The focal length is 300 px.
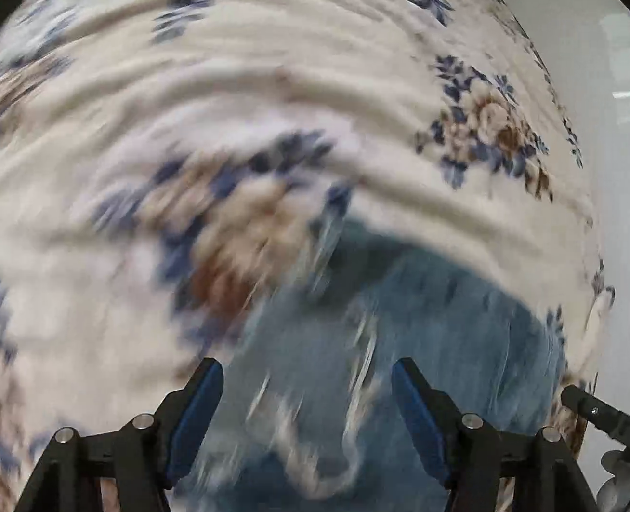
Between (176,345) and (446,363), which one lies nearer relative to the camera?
(176,345)

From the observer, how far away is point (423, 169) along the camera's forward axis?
0.202 m

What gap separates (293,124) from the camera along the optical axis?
0.181 metres

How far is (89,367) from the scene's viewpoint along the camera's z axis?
0.424 feet

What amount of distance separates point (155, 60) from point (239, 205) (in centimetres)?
13.6

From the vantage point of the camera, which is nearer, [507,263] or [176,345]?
[176,345]

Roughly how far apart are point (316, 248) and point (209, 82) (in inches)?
5.30

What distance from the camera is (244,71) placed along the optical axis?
173 millimetres

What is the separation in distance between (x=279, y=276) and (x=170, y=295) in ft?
0.205

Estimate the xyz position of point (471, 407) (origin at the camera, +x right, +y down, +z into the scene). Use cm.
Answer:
(12.3, 11.4, 18.5)

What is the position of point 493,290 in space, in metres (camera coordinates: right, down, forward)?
(0.144, 0.025, 0.206)

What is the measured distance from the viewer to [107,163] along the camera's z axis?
14.5cm

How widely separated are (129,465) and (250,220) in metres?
0.137

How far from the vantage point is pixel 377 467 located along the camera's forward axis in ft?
0.532

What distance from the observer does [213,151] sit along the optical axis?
0.164 m

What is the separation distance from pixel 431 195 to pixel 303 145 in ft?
0.316

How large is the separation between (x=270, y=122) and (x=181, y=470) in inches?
7.37

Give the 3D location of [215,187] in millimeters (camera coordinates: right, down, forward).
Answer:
(-57, -41, 162)

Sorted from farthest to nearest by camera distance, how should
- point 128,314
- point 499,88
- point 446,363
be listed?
point 499,88, point 446,363, point 128,314

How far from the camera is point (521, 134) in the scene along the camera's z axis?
25.3 cm

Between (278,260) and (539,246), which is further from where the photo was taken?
(539,246)

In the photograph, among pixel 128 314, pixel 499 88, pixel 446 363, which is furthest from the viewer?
pixel 499 88

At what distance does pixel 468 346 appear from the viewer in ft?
0.630
